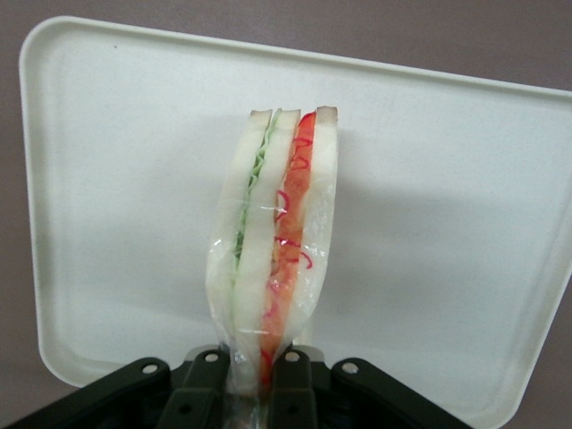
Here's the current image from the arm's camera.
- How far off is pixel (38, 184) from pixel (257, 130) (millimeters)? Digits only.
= 172
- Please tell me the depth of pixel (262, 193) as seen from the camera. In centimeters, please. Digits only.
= 14.4
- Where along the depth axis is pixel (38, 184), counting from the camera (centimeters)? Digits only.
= 23.9
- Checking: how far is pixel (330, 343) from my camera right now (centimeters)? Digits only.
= 27.1
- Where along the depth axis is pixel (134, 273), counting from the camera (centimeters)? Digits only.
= 25.9
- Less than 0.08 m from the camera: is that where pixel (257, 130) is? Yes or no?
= no
